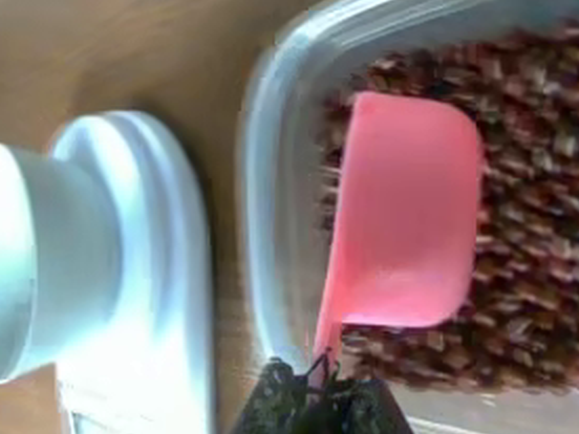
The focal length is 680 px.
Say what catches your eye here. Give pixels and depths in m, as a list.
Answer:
- pink scoop (403,204): 0.114 m

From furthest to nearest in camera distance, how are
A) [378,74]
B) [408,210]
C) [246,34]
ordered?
[246,34] → [378,74] → [408,210]

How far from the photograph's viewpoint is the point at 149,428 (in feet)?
1.222

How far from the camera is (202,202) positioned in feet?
1.161

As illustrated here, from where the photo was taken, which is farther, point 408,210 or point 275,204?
point 275,204

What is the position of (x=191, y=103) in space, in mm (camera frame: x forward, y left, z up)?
(374, 53, 63)

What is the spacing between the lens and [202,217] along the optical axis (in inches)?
13.78

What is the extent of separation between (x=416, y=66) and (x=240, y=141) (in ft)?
0.549

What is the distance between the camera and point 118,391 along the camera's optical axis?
15.61 inches

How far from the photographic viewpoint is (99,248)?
34.0cm

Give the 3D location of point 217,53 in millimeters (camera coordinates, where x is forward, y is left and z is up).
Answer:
(354, 37, 86)

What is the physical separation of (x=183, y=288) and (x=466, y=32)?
21.3cm

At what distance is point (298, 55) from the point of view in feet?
0.616

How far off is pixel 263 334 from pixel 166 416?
176 mm

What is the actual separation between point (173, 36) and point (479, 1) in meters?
0.264

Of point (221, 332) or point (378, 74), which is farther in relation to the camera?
point (221, 332)

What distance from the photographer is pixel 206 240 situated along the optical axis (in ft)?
1.147

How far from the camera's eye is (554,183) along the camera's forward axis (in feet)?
0.545
